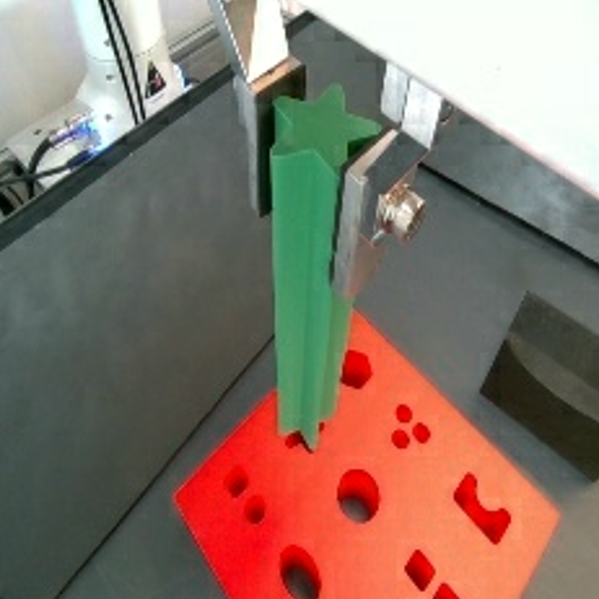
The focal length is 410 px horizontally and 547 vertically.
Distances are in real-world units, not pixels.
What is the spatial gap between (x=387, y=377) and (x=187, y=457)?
21.1cm

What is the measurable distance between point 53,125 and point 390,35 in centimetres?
78.6

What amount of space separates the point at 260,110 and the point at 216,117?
0.343m

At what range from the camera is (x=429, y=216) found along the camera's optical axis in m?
0.591

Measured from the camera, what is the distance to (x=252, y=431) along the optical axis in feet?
1.216

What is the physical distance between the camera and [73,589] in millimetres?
349

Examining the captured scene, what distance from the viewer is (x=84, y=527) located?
1.165 ft

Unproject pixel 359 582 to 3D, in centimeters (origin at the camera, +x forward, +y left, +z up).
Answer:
(30.9, -4.6, -16.4)

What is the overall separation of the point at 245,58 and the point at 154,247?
0.310 metres

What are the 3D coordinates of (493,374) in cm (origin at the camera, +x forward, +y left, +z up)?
(42.3, -20.1, -5.8)

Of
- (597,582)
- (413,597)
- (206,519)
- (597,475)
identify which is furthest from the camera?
(597,475)

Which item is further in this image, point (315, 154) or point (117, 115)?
point (117, 115)

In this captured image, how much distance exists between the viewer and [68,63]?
31.55 inches

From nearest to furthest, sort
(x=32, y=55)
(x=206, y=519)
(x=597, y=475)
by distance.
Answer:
1. (x=206, y=519)
2. (x=597, y=475)
3. (x=32, y=55)

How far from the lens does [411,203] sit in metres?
0.108

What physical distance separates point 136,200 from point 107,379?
0.434ft

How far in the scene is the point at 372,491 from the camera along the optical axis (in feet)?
1.170

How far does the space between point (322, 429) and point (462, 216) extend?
351 mm

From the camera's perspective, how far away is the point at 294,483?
34.7 centimetres

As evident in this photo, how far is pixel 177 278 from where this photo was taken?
0.415 metres

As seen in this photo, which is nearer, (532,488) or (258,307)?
(532,488)

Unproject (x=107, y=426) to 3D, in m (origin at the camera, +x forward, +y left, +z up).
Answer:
(0.371, 0.180, -0.089)

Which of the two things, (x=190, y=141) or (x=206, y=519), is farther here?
(x=190, y=141)
